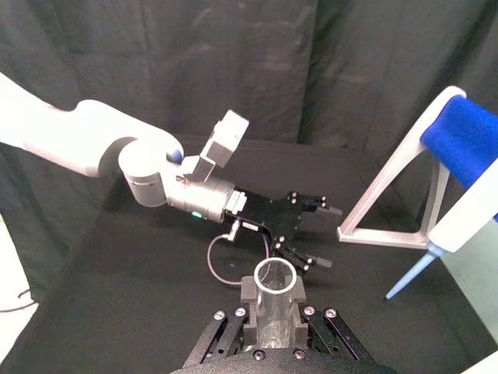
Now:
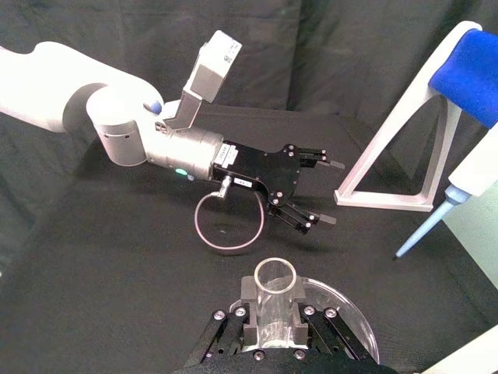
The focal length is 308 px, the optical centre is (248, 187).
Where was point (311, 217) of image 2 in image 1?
[309, 261]
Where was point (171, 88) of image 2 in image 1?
[190, 124]
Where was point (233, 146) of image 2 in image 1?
[243, 193]
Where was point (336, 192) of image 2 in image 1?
[338, 228]
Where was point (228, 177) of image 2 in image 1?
[237, 221]
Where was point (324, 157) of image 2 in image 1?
[323, 204]
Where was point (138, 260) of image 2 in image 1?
[157, 291]
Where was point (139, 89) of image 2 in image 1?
[163, 142]
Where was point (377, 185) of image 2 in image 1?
[379, 222]
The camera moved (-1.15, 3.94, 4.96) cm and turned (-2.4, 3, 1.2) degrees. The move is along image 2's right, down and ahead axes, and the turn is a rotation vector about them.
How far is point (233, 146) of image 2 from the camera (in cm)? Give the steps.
Same point in image 1: (243, 193)
Lens distortion: small
Without the rotation = (243, 193) rotated by (2.4, -3, -1.2) degrees = (227, 180)
Parallax in y = 180 − 146 = 34 px
Pixels from centre = 180 − 187 = -7 px
Depth = (focal length × move down − pixels from centre × move ahead) / parallax = (308 × 3.94 − (-7) × 4.96) / 34 = (1213.52 − (-34.72)) / 34 = 1248.24 / 34 = 36.7 cm
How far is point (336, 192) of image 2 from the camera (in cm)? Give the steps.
Same point in image 1: (338, 228)
Lens distortion: small
Without the rotation = (338, 228) rotated by (2.4, -3, -1.2) degrees = (321, 213)
Parallax in y = 213 − 192 = 21 px
Pixels from centre = 213 − 187 = 26 px
Depth = (focal length × move down − pixels from centre × move ahead) / parallax = (308 × 3.94 − 26 × 4.96) / 21 = (1213.52 − 128.96) / 21 = 1084.56 / 21 = 51.6 cm
